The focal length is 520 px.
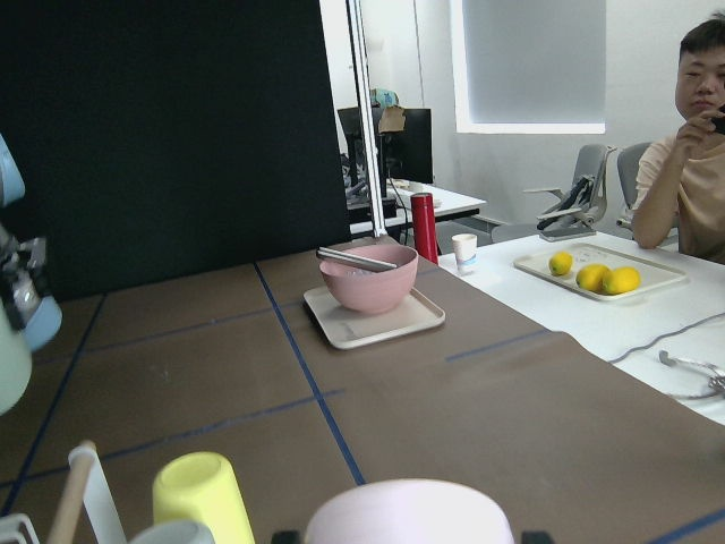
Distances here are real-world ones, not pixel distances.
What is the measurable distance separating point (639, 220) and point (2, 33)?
1507 mm

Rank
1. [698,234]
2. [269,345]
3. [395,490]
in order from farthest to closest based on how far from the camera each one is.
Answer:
[698,234] → [269,345] → [395,490]

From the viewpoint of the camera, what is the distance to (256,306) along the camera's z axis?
3.298 ft

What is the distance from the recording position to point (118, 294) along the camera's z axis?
45.72 inches

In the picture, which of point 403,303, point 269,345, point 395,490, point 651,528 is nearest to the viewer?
point 395,490

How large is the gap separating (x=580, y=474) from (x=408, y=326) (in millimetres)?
370

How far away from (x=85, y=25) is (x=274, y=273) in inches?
27.33

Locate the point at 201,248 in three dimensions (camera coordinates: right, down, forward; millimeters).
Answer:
(-416, -55, 1345)

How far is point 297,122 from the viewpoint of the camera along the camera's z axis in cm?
134.2

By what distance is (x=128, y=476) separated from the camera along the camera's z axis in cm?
59.5

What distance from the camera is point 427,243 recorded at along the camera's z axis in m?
1.350

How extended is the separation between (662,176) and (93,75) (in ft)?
4.344

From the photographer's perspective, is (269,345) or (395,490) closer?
(395,490)

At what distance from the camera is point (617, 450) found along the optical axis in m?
0.548

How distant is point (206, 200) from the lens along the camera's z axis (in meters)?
1.326

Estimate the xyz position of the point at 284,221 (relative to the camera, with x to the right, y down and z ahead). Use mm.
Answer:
(-207, -129, 1388)

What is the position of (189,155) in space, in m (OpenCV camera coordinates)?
(-0.427, -0.282, 1.290)

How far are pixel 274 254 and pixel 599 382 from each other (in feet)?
3.058

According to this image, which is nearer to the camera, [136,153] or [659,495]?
[659,495]

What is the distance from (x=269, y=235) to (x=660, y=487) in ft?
3.533

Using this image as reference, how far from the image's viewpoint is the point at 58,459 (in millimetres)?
637

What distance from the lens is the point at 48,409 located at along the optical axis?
2.443 feet

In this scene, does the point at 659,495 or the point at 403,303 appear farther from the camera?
the point at 403,303
